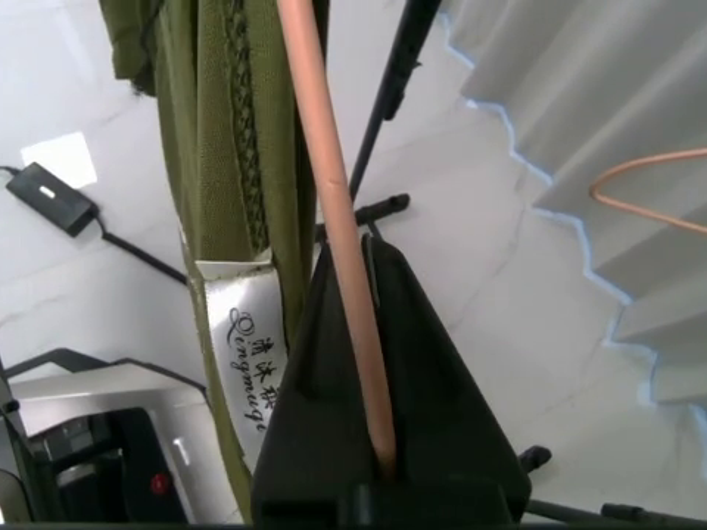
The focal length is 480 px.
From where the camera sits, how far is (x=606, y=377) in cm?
125.5

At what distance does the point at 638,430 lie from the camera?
4.006 ft

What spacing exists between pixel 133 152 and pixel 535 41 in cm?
111.5

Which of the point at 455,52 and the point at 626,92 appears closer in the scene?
the point at 626,92

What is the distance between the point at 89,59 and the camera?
1309 millimetres

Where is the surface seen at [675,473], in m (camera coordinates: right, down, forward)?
(0.780, 0.507, 1.202)

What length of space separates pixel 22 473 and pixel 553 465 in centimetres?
112.1

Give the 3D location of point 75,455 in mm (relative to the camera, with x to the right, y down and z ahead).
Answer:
(-491, 338, 798)

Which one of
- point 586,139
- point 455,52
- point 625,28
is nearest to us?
point 625,28

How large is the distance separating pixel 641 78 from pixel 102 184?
1311 mm

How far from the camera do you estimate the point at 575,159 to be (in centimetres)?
128.8

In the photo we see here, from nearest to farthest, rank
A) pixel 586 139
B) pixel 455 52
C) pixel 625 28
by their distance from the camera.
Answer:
pixel 625 28, pixel 586 139, pixel 455 52

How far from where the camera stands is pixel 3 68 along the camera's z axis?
1239 millimetres

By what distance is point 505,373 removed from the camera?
121.7 cm

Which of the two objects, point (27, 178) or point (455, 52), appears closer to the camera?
point (27, 178)

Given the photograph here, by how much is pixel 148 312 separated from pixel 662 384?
128.0 cm

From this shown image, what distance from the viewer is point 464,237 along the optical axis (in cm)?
134.2

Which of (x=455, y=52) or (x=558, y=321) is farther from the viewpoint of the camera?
(x=455, y=52)

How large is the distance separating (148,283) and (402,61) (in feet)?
2.584

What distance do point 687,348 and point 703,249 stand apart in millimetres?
241

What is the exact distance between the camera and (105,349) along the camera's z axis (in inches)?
41.47

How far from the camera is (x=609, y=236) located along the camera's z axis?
1.292 m

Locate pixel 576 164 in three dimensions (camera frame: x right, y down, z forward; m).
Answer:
(0.573, -0.261, 1.268)
